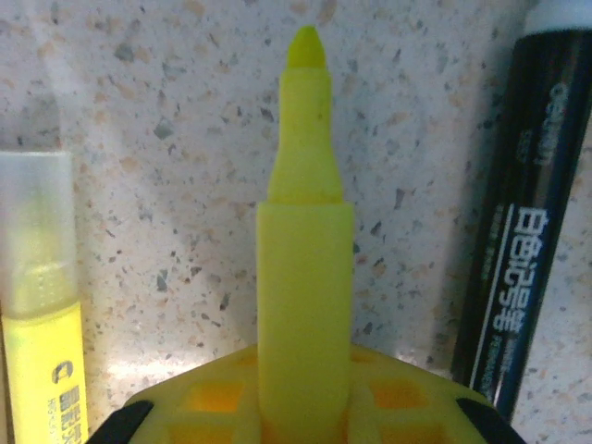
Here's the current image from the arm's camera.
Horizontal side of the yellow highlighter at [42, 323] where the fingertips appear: right
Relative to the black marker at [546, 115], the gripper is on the left.
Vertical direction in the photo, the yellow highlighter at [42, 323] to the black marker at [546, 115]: up.
